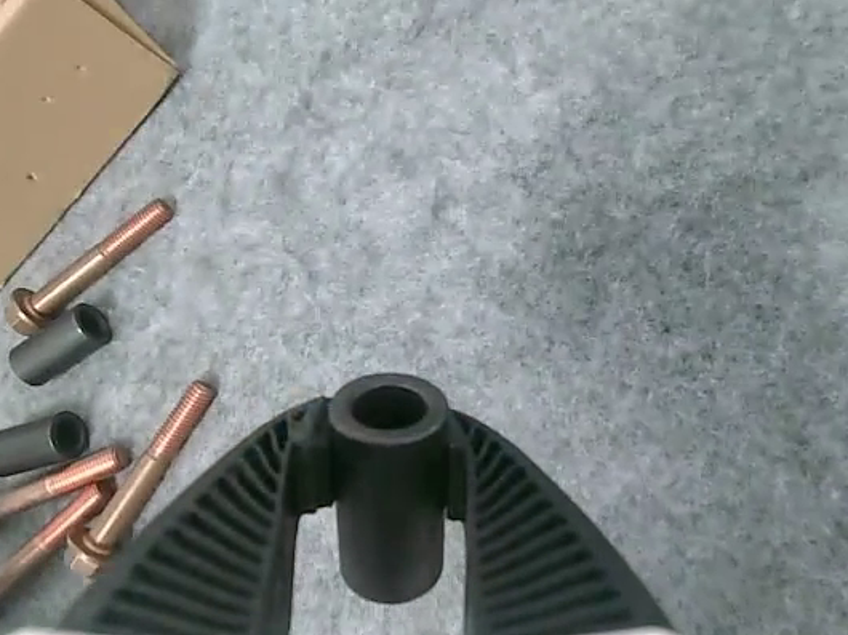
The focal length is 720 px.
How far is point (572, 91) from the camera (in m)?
0.23
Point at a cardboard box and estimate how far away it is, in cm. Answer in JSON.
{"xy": [29, 74], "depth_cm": 24.9}
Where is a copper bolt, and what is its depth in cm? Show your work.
Pixel: (29, 307)
Edges: (8, 322), (173, 212)
Size in the image = sqrt((173 - 8)^2 + (322 - 212)^2) = 198 px
Real size ≈ 7.5 cm
Distance = focal length * real size / size in the image = 720 * 7.5 / 198 = 27.3 cm
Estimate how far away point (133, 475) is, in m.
0.25
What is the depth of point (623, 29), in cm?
23.2
